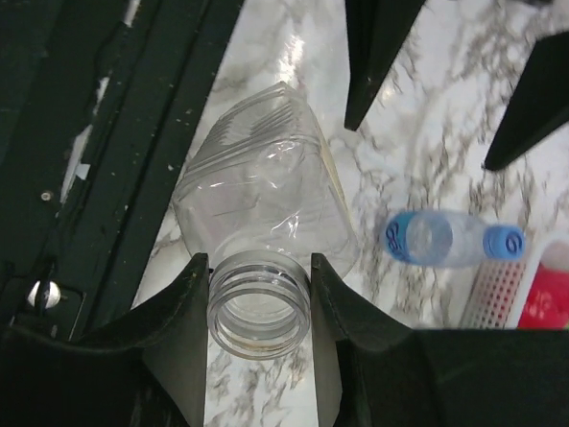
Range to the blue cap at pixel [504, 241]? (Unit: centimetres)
32.5 centimetres
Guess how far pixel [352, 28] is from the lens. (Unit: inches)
7.7 inches
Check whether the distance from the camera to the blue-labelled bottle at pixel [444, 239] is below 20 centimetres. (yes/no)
No
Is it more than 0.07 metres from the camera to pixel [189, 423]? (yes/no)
Yes
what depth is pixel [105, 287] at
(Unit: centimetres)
39.6 centimetres
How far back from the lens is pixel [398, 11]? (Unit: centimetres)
15.0 centimetres
